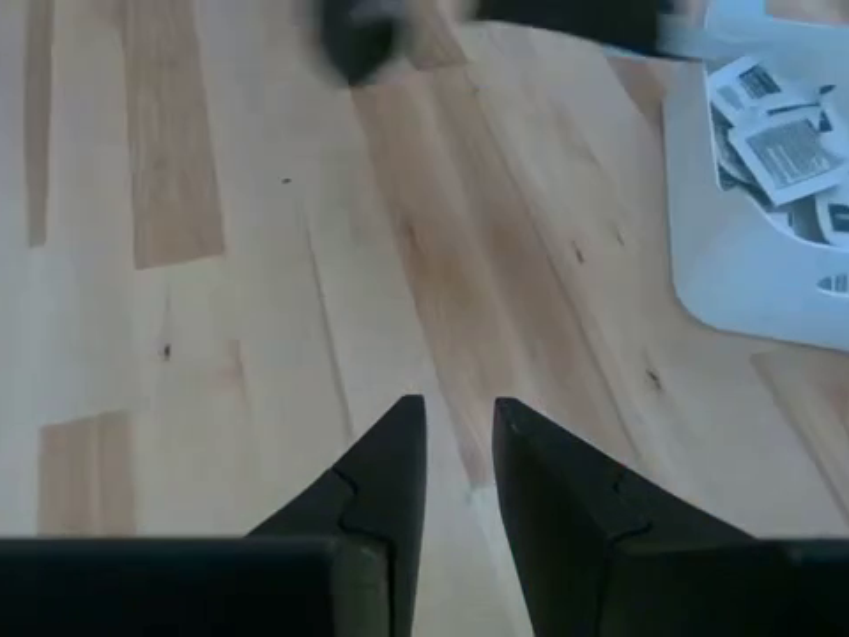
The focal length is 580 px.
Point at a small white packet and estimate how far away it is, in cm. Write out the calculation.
Pixel: (796, 167)
Edge pixels: (773, 116), (822, 190)
Size in pixels = √((822 − 773)² + (190 − 116)²) = 89 px
Physical size ≈ 5.0 cm
Depth = focal length × physical size / size in pixels = 580 × 5.0 / 89 = 32.6 cm
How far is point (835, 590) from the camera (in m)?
0.04
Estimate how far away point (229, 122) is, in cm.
34.3
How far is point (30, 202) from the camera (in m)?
0.31
